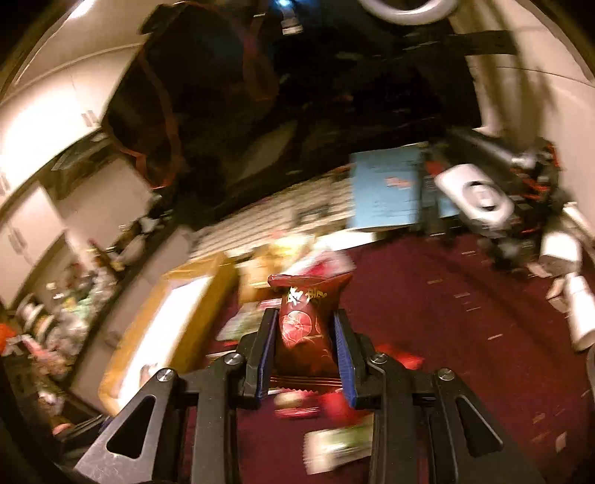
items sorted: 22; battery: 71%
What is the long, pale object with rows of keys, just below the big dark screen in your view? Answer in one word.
Keyboard
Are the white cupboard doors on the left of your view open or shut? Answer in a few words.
They are shut.
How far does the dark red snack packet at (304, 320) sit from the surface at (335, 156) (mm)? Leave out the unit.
329
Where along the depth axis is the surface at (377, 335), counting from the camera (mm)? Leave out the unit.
170
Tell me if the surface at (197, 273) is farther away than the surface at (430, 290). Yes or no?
Yes
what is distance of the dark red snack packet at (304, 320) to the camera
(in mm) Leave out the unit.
101
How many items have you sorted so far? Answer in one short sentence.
I have sorted 22 items so far.
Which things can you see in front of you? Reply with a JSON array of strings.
["red snack packet", "gripper fingers", "keyboard", "monitor", "blue rectangular item", "yellow-edged tray", "white cabinets", "maroon table surface"]
